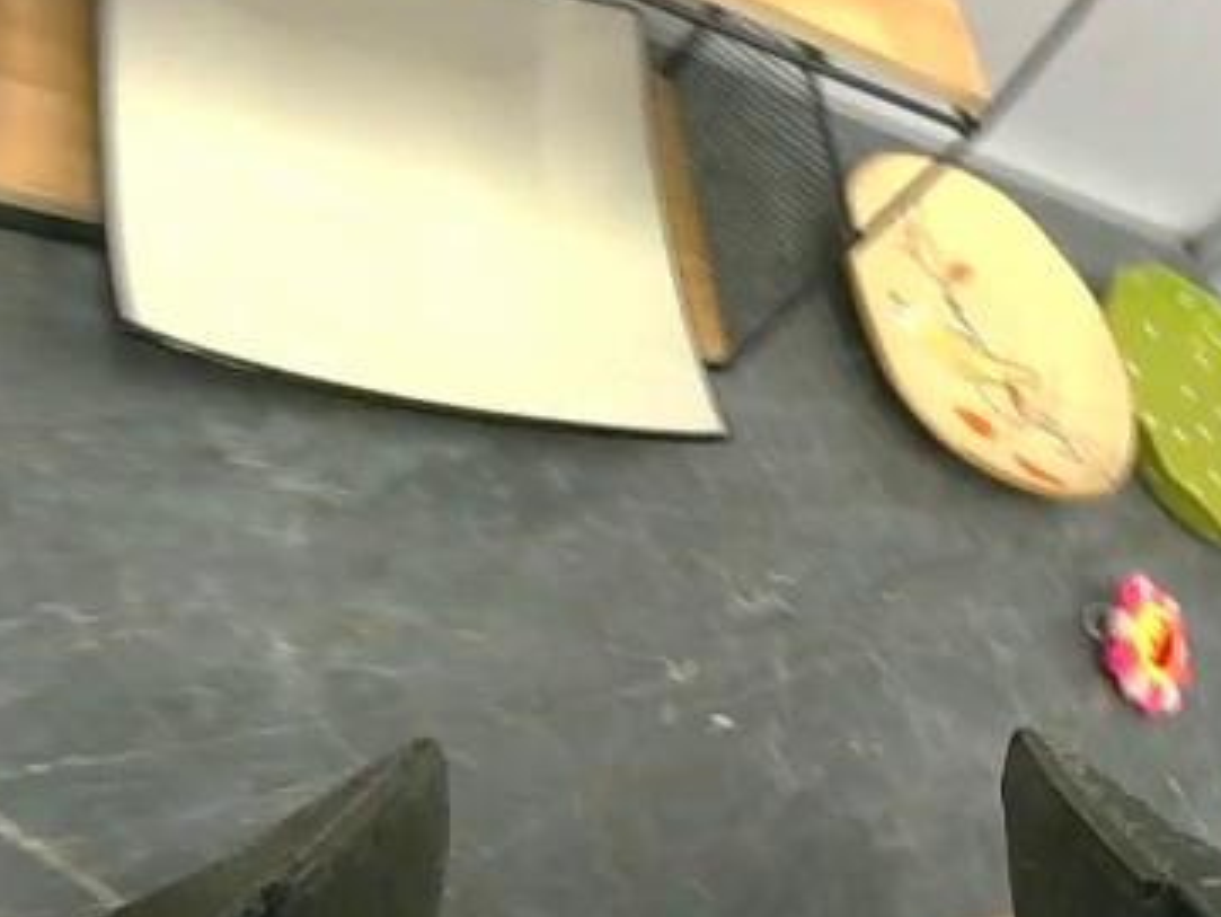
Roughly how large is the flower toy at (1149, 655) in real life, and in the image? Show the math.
True span ≈ 6.8 cm
Endpoints: (1121, 583), (1172, 712)
Span in the image = √((1172 − 1121)² + (712 − 583)²) = 139 px
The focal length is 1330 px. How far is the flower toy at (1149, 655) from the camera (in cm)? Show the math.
Distance = focal length × true span ÷ span in the image = 1330 × 6.8 ÷ 139 = 65.1 cm
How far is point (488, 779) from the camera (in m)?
0.42
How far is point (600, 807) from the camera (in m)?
0.44
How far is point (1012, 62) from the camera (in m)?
0.75
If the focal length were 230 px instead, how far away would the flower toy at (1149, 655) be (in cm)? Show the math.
Distance = focal length × true span ÷ span in the image = 230 × 6.8 ÷ 139 = 11.3 cm
